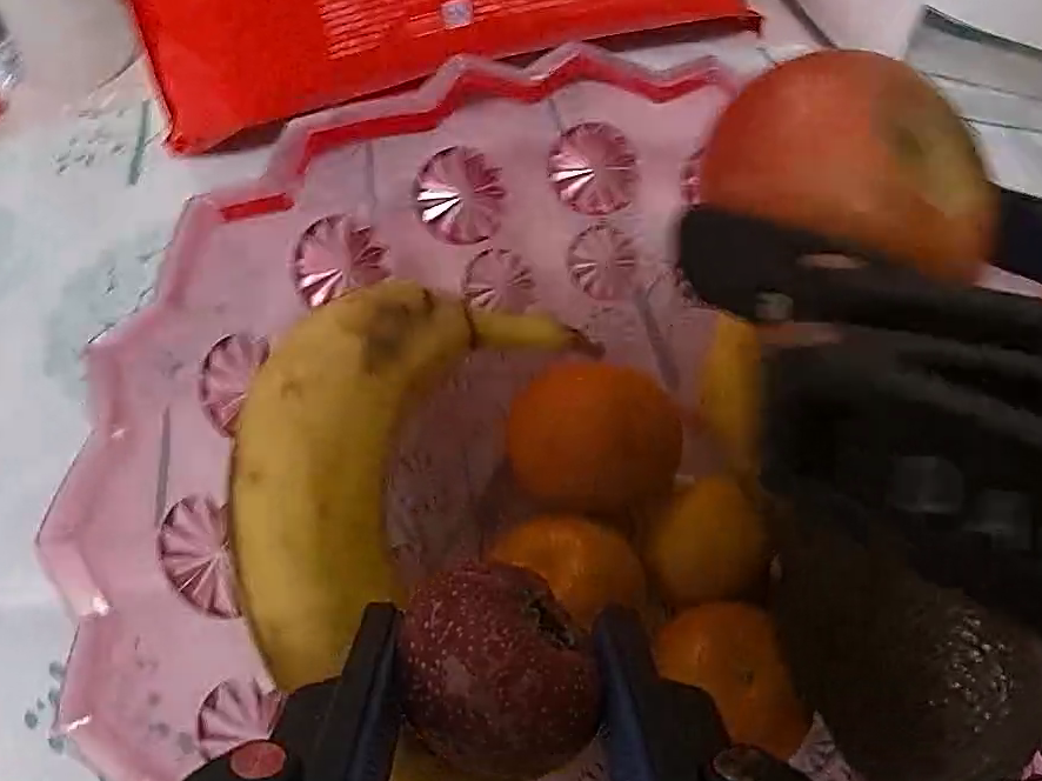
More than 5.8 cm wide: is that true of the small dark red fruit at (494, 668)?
no

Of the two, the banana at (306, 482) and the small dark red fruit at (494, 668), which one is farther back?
the banana

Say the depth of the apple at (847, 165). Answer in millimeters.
around 109 mm

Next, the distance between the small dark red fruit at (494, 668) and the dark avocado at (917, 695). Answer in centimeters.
around 8.6 cm

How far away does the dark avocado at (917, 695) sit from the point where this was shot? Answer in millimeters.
around 117 mm

